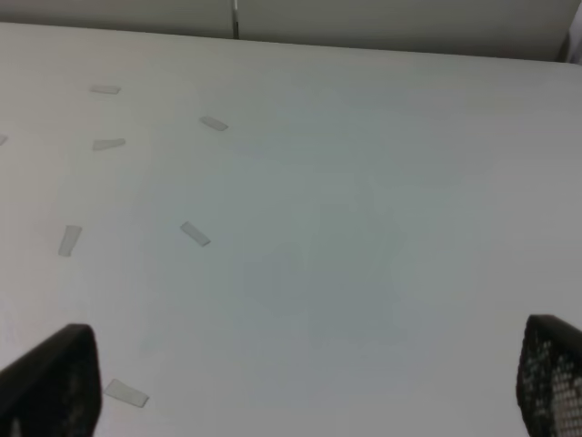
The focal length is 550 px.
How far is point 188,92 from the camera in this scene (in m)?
0.55

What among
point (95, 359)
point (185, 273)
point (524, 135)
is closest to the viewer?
point (95, 359)

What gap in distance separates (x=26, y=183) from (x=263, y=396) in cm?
27.0

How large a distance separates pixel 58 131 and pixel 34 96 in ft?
0.22

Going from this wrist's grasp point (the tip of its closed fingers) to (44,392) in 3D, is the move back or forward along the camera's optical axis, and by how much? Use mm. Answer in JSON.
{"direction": "back", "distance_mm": 25}

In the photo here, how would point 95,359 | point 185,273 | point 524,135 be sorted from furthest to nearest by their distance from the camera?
point 524,135, point 185,273, point 95,359

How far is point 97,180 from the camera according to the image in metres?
0.44

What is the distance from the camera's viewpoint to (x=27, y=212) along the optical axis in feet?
1.39

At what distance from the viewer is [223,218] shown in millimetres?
417

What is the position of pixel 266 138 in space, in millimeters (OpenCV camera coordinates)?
(-20, -75, 498)

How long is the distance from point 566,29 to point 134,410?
61.5 centimetres

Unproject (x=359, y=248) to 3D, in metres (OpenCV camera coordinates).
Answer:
(0.053, 0.020, 0.406)

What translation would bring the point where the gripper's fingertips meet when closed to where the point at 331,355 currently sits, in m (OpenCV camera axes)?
(0.022, 0.052, 0.217)

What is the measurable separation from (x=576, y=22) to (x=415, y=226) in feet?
1.27

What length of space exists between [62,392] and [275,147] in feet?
1.32

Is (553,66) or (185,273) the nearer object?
(185,273)

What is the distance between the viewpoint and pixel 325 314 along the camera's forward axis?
35.9 cm

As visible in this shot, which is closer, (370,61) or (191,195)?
(191,195)

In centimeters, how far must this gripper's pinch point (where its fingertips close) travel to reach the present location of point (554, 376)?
4.8

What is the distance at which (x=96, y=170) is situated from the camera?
17.76 inches

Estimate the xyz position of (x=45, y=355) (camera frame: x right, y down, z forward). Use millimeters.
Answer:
(-44, 24, 100)

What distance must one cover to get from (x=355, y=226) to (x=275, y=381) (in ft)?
0.48

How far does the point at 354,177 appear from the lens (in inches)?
18.39

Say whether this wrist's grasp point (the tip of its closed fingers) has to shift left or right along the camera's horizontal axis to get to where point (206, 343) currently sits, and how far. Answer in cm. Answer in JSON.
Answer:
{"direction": "left", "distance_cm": 5.5}

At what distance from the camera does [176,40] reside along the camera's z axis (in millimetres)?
628

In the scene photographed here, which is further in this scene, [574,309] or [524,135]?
[524,135]

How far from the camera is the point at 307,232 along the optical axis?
16.27 inches
